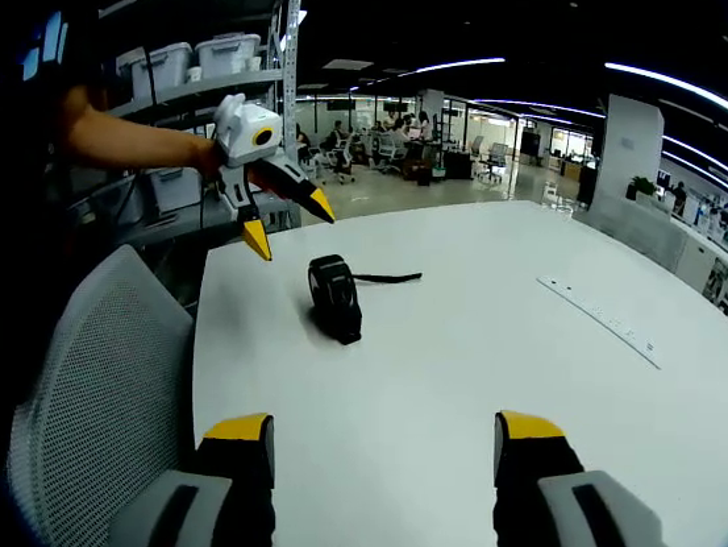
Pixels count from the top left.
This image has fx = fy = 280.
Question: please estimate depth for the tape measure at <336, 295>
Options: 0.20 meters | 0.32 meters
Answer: 0.32 meters

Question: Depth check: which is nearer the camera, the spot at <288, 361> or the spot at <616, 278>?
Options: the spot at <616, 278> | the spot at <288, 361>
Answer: the spot at <288, 361>

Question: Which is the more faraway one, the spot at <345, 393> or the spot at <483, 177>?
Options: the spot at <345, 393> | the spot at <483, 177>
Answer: the spot at <483, 177>

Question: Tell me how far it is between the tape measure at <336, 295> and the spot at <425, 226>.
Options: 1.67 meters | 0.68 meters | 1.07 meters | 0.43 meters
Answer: 0.43 meters

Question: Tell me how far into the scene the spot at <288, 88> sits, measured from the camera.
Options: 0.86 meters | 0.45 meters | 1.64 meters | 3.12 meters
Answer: 0.86 meters

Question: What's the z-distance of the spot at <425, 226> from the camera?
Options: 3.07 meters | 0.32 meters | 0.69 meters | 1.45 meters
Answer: 0.69 meters

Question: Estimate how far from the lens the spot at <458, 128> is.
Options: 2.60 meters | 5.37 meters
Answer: 5.37 meters

